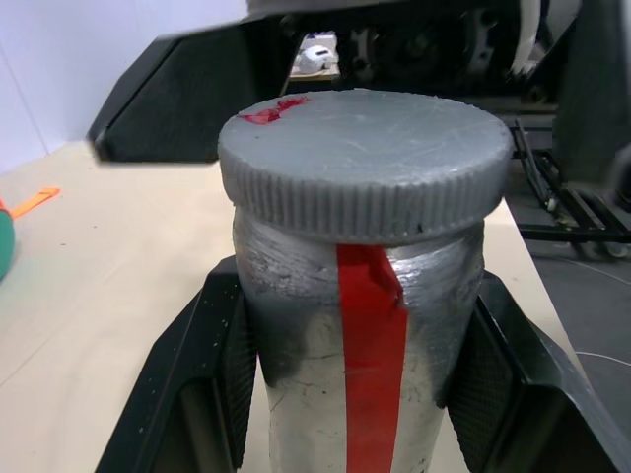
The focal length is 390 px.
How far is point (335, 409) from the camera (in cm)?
6.8
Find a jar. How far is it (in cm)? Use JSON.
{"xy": [351, 317], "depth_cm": 5.9}
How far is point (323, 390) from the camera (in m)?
0.07
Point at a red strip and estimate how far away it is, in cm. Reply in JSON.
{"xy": [371, 293], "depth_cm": 5.7}
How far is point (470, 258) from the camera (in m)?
0.06
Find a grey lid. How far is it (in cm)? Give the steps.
Pixel: (353, 167)
Edges: (220, 160), (505, 172)
Size in the image = √((505 − 220)² + (172 − 160)²) = 285 px
Actual size ≈ 4.3 cm
Distance = focal length × actual size ÷ size in the image = 390 × 4.3 ÷ 285 = 5.9 cm
